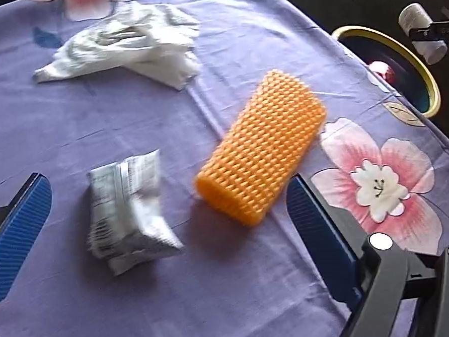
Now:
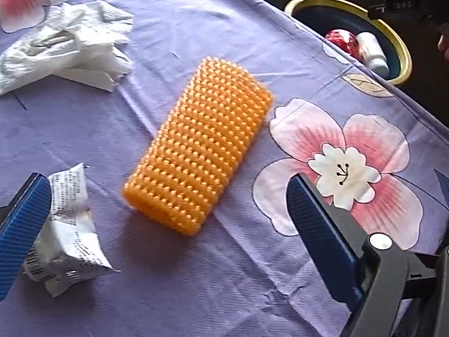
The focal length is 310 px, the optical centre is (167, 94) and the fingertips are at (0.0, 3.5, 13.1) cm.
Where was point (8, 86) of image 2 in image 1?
[76, 71]
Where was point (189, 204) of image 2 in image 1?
[256, 196]
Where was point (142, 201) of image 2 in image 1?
[214, 190]
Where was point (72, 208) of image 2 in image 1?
[147, 191]
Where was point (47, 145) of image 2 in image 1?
[116, 131]
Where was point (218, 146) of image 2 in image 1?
[281, 148]
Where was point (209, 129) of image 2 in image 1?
[275, 133]
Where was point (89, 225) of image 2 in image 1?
[158, 209]
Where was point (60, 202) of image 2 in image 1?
[138, 183]
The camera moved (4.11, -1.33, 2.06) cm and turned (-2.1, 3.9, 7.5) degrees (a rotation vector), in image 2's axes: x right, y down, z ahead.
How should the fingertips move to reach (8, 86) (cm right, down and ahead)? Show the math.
Match in image 1: (76, 71)
Lens distortion: too large to triangulate
Depth ≈ 27.9 cm
Right of the camera ≈ -15.8 cm
Down from the camera ≈ -0.8 cm
From the fingertips = (right, down, depth) - fingertips = (-15.8, -0.8, 27.9) - (0.0, 3.5, 13.1) = (-15.8, -4.3, 14.8) cm
Is that point where the fingertips would close? no
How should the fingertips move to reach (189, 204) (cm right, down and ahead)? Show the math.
Match in image 1: (256, 196)
Lens distortion: too large to triangulate
Depth ≈ 18.2 cm
Right of the camera ≈ 1.3 cm
Down from the camera ≈ 6.8 cm
From the fingertips = (right, down, depth) - fingertips = (1.3, 6.8, 18.2) - (0.0, 3.5, 13.1) = (1.3, 3.3, 5.1) cm
Is that point where the fingertips would close? no
